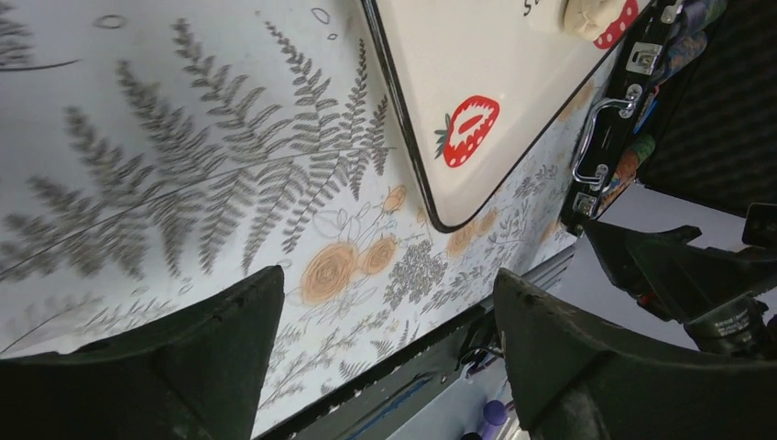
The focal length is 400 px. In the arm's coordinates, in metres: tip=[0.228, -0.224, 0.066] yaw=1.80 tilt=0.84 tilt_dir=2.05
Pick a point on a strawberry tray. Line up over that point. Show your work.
Strawberry tray: at (486, 71)
Going straight down, the gripper lands at: (297, 213)
Gap right in the image ~ 0.140 m
Gap up in the image ~ 0.031 m
Image right, in the arm's axes = (cos(yaw), sin(yaw)) = (cos(1.80), sin(1.80)) = (-0.227, 0.974)
Image up, in the arm's axes = (-sin(yaw), cos(yaw)) = (-0.974, -0.227)
Move = gap right * image right + gap up * image up = 0.140 * (-0.227, 0.974) + 0.031 * (-0.974, -0.227) = (-0.062, 0.129) m
New position = tip + move = (0.228, -0.224) + (-0.062, 0.129) = (0.166, -0.095) m
Distance to move = sqrt((-0.062)**2 + 0.129**2) = 0.143 m
Lined up to begin with (within 0.02 m)? 0.143 >= 0.02, so no
